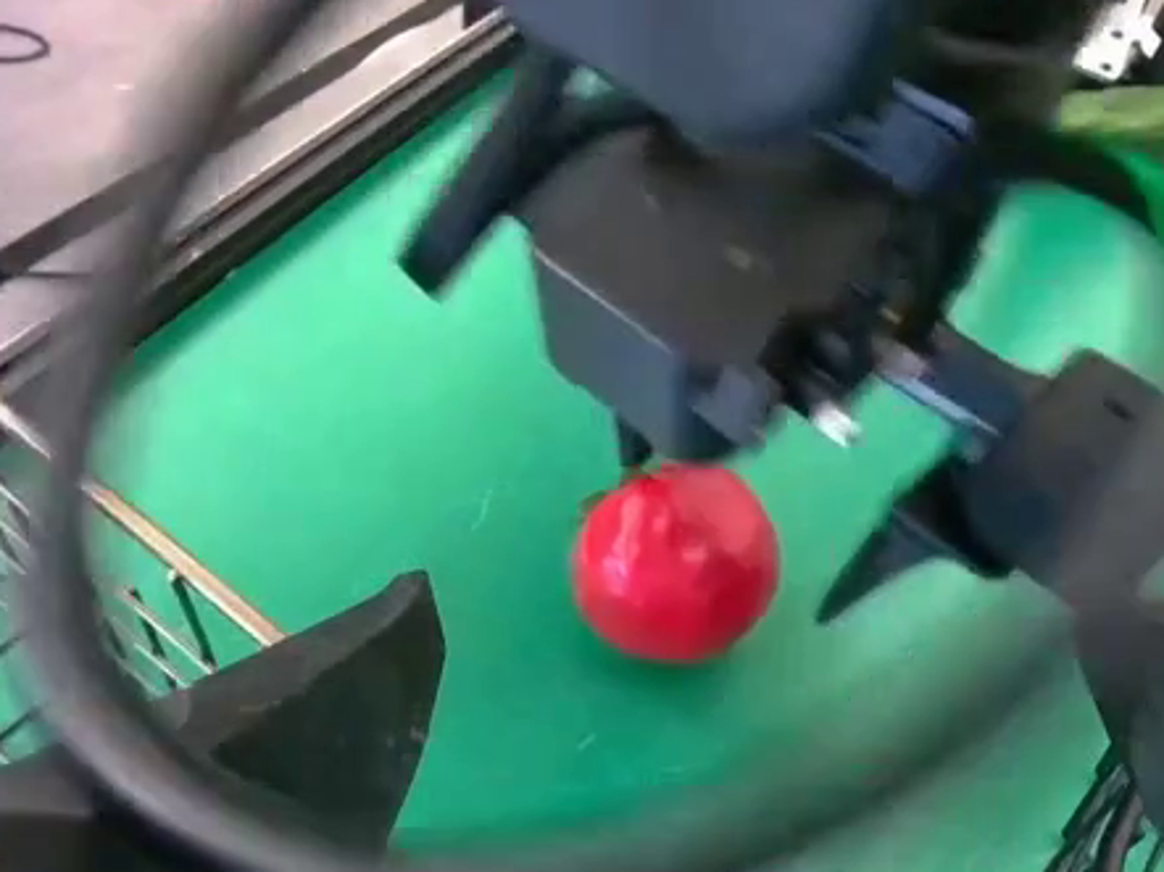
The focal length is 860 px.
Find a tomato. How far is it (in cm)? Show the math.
Position in the image: (675, 565)
Endpoints: (572, 563), (778, 563)
Size in the image = 778 - 572 = 206 px
Physical size ~ 6.6 cm
Depth = focal length * physical size / size in the image = 860 * 6.6 / 206 = 27.6 cm
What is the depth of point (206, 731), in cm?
6.6
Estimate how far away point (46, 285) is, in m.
1.465
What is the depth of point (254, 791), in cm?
6.8
